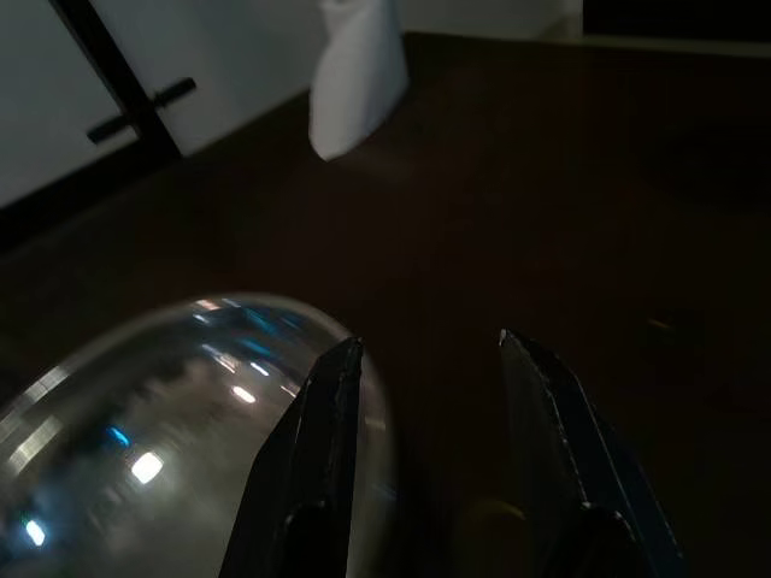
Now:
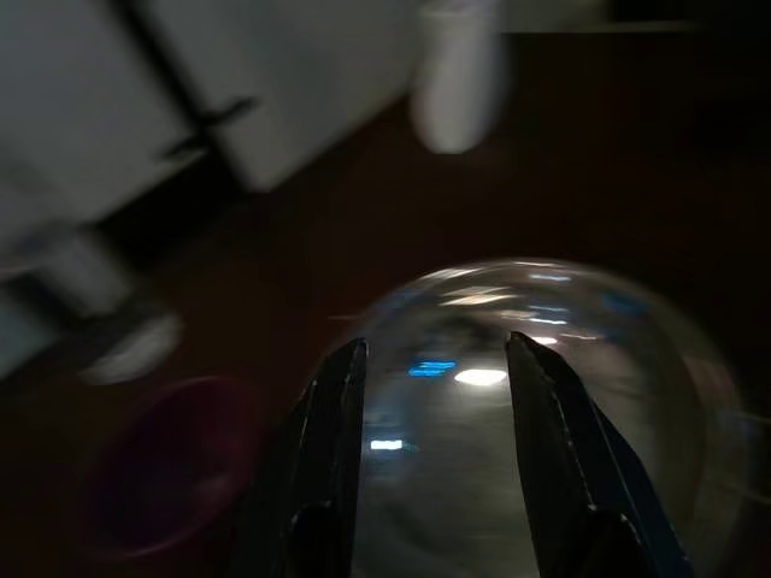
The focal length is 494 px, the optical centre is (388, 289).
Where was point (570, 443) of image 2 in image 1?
on the gripper
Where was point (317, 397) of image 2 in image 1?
on the gripper
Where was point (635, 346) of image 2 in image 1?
hidden
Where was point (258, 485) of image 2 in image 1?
on the gripper
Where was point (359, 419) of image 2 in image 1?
on the gripper
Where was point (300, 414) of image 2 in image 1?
on the gripper
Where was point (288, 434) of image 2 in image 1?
on the gripper
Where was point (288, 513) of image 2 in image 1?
on the gripper
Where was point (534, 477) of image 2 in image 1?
on the gripper
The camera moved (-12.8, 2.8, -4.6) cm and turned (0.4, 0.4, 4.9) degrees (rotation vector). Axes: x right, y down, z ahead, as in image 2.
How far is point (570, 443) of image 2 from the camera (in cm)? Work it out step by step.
In image 1: it moves with the camera, so can't triangulate
Estimated depth ~ 7.3 cm
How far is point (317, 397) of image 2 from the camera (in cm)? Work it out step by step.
In image 1: it moves with the camera, so can't triangulate
Estimated depth ~ 8.3 cm
